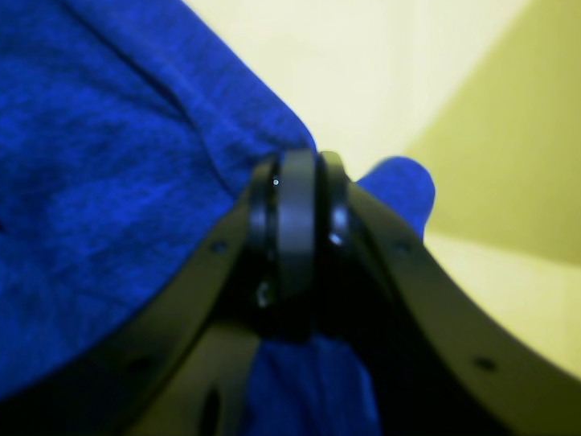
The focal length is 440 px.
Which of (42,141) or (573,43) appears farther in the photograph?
(573,43)

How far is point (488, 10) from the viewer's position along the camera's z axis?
18.0cm

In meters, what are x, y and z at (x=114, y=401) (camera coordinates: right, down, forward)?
(-0.020, 0.022, 0.055)

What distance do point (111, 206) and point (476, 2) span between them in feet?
0.539

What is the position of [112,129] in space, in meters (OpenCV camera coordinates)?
(-0.051, -0.026, 0.133)

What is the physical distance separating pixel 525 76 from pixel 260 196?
15.2cm

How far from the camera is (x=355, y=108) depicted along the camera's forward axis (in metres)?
0.170

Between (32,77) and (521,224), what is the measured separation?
0.631 feet

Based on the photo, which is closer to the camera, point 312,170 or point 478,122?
point 312,170

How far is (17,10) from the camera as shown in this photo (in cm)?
13.8

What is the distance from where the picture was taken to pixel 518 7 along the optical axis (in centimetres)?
18.3

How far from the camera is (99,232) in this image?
0.435 ft

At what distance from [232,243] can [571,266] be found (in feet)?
0.596

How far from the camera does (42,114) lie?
0.442 ft

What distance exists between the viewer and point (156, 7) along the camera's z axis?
134mm

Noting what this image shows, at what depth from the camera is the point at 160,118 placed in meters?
0.134

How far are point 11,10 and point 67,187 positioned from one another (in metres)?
0.056

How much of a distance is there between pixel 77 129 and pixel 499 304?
0.177 meters

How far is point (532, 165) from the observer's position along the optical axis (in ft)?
0.621

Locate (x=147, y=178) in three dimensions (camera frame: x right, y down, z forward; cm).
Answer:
(-4.1, -1.2, 13.4)

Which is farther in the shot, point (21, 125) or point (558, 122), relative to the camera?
point (558, 122)
